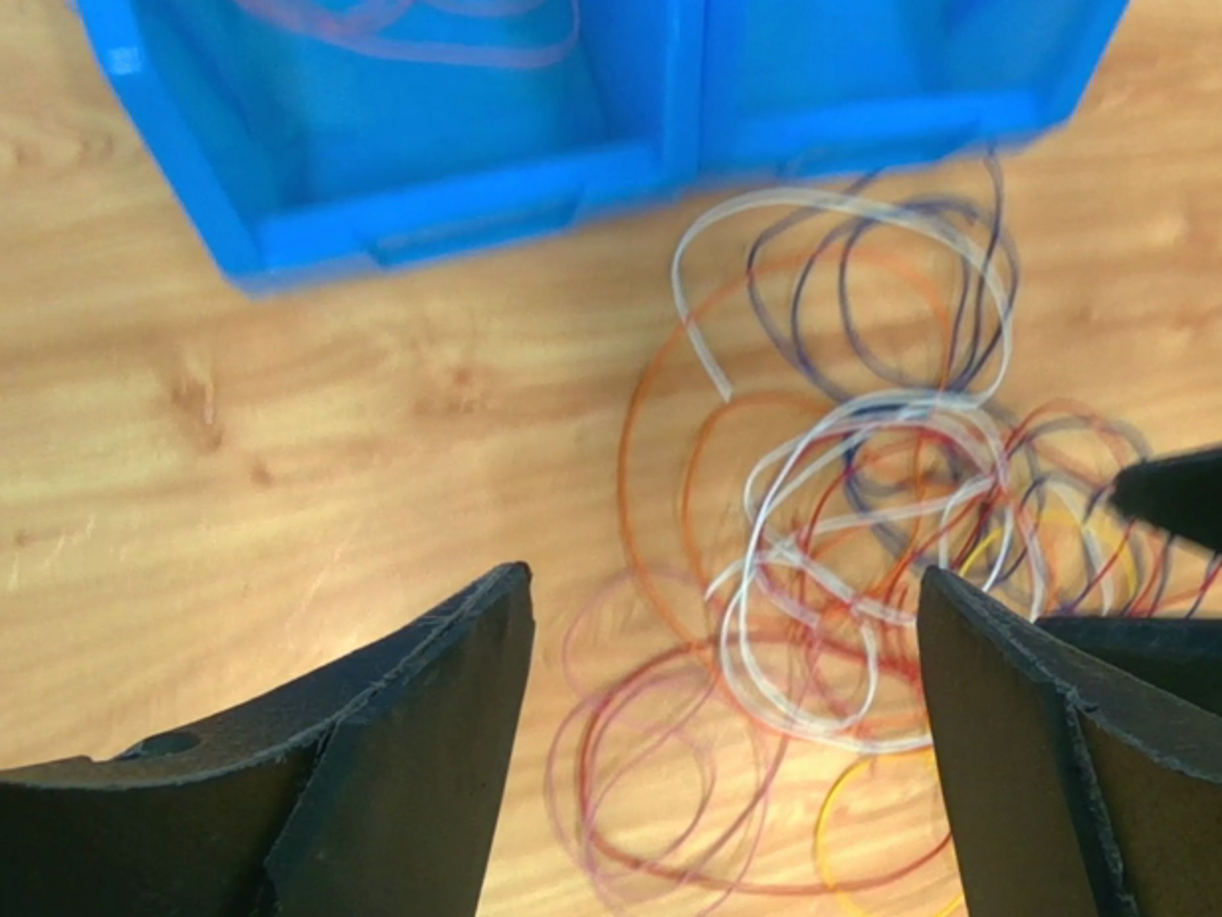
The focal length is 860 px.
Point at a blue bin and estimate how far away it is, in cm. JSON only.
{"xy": [351, 159], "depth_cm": 31.0}
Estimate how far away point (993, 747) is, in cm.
10.5
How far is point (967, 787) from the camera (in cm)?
11.7
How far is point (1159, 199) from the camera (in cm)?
40.5
